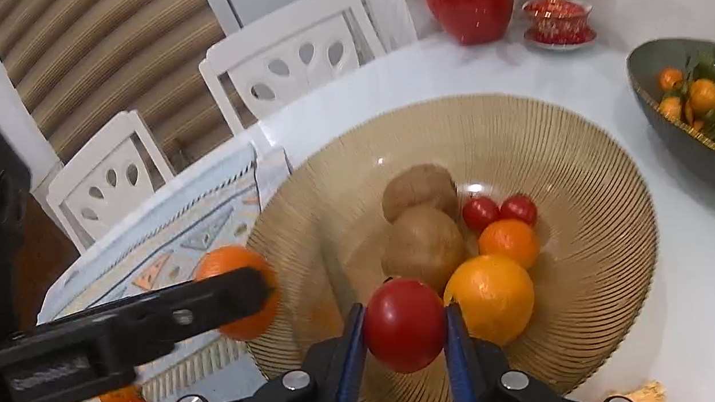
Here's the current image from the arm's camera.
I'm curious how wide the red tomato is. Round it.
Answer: 3 centimeters
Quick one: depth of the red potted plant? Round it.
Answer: 48 centimeters
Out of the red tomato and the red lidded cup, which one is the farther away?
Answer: The red lidded cup
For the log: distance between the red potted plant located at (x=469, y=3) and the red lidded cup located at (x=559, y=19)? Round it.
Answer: 15 centimeters
